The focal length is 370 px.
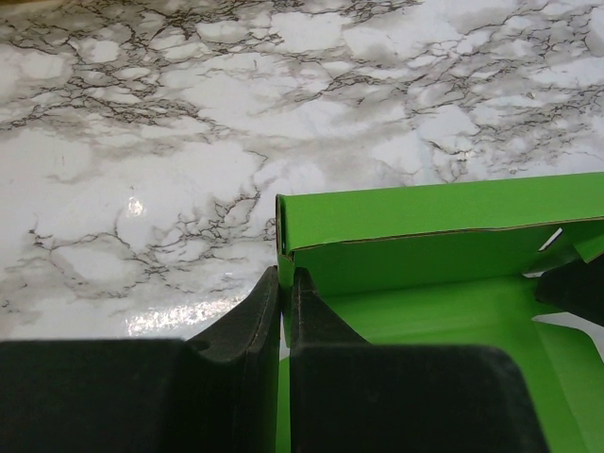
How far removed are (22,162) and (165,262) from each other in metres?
0.12

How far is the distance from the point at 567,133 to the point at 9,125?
0.40 metres

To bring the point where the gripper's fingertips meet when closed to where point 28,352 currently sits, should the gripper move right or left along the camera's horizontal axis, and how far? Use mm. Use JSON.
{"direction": "left", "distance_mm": 19}

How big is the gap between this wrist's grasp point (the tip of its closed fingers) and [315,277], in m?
0.02

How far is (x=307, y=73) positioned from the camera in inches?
11.02

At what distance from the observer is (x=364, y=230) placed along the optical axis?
11.4 cm

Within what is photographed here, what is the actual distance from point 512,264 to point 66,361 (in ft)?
0.58

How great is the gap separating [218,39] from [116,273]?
192 millimetres

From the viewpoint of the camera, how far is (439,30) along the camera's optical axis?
0.977ft

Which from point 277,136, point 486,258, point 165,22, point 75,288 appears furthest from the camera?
point 165,22

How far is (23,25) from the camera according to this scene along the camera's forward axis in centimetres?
28.4

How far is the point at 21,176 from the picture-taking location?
246mm

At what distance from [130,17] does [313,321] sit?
31.0 centimetres

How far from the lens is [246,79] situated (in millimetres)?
276

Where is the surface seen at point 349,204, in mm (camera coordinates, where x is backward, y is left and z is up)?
(-121, -15, 9)

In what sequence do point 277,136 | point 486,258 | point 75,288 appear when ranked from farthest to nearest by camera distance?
point 277,136 → point 75,288 → point 486,258

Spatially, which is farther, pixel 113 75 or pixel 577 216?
pixel 113 75

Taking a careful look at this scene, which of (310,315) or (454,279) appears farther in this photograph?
(454,279)

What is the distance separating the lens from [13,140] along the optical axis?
25.4cm

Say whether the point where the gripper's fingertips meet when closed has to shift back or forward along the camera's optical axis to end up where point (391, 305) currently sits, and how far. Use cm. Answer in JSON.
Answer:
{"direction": "forward", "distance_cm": 3.2}

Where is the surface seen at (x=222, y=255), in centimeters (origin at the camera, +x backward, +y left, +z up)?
(-23.5, 5.2, -1.5)

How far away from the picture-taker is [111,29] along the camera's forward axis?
28.6 centimetres

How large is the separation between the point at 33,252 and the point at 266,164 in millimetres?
159

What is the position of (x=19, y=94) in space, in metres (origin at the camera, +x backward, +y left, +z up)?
(-0.265, 0.207, 0.099)

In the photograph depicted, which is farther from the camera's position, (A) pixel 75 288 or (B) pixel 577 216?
(A) pixel 75 288

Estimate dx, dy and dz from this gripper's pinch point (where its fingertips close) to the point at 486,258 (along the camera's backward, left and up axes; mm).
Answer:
(-10, -85, 7)

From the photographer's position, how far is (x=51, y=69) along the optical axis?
272 millimetres
